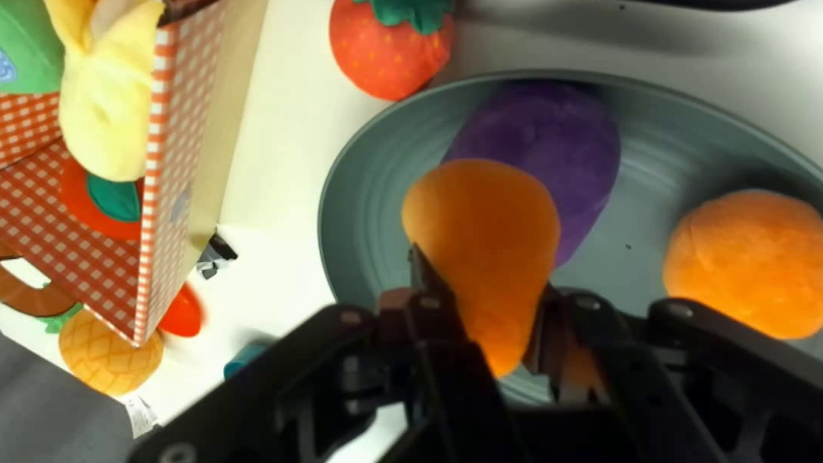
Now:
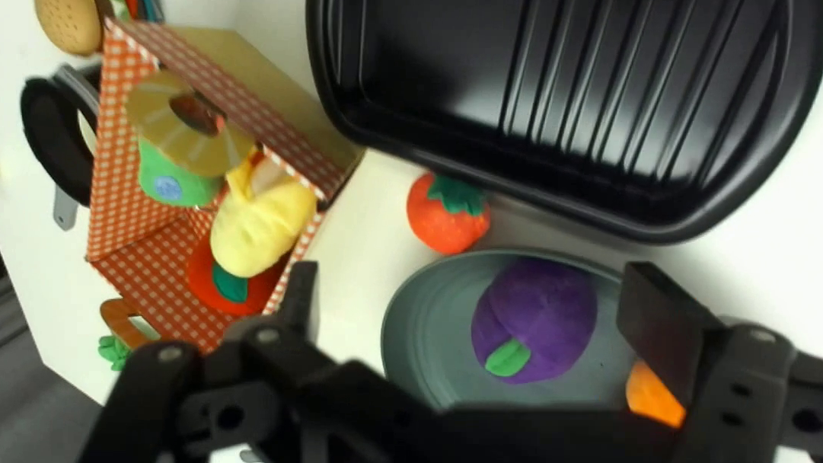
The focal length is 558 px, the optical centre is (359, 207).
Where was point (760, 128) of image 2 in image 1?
out of view
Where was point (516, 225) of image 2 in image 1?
[503, 45]
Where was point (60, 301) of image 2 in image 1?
out of view
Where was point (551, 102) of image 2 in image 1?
out of view
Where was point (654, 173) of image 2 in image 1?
out of view
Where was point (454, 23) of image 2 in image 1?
out of view
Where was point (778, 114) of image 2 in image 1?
out of view
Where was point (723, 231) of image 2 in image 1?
out of view
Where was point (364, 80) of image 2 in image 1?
out of view
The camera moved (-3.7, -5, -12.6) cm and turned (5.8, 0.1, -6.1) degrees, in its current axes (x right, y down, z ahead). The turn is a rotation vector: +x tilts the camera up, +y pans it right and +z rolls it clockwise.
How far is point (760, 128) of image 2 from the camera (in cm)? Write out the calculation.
In image 1: out of view, so can't triangulate
Depth ≈ 24.8 cm
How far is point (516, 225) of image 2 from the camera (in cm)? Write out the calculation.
In image 1: (503, 45)
Lens distortion: small
With the camera's turn undone = (503, 45) rotated by (-5.8, -0.1, 6.1) degrees = (512, 120)
Disparity in y = 120 − 225 = -105 px
Pixels from centre = 120 − 207 = -87 px
Depth = (focal length × move down − pixels from centre × move ahead) / disparity = (558 × (-5) − (-87) × (-12.6)) / (-105) = (-2790 − 1096.2) / (-105) = -3886.2 / (-105) = 37.0 cm
